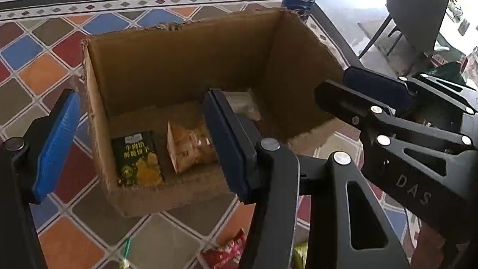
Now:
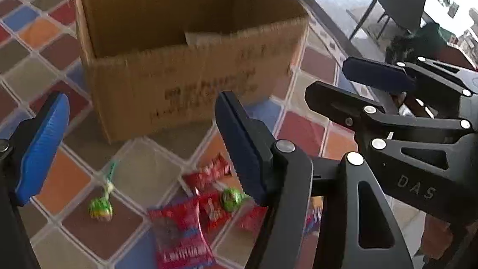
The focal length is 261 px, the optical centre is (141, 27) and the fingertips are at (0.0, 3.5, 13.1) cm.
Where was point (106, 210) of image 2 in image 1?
out of view
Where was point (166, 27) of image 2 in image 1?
[189, 85]
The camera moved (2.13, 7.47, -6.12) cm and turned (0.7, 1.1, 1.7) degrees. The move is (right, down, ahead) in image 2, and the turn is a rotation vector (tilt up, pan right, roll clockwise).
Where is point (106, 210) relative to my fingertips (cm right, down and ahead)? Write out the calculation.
Match in image 1: out of view, so can't triangulate
Estimated depth ≈ 21.3 cm
Right of the camera ≈ -3.5 cm
Down from the camera ≈ 18.3 cm
From the fingertips = (right, down, depth) - fingertips = (-3.5, 18.3, 21.3) - (0.0, 3.5, 13.1) = (-3.5, 14.8, 8.2) cm
Would closing now pinch that exact spot? no
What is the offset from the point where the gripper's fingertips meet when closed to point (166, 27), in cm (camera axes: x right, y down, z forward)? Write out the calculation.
Match in image 1: (189, 85)
Lens distortion: small
With the camera's turn undone = (189, 85) rotated by (-0.7, -1.1, -1.7) degrees = (186, 87)
Shift in y = 87 - 27 = 60 px
Pixels from centre = 87 - 27 = 60 px
Depth = (focal length * move down - pixels from centre * move ahead) / shift = (261 * 7.47 - 60 * (-6.12)) / 60 = (1949.67 - (-367.2)) / 60 = 2316.87 / 60 = 38.6 cm
Right of the camera = (x - centre x) * depth / focal length = (166 - 141) * 38.6 / 261 = 3.7 cm
Down from the camera = (y - centre y) * depth / focal length = (27 - 27) * 38.6 / 261 = 0.0 cm
From the fingertips = (right, down, depth) - fingertips = (3.7, 0.0, 38.6) - (0.0, 3.5, 13.1) = (3.7, -3.5, 25.5) cm
Would closing now pinch that exact spot? no
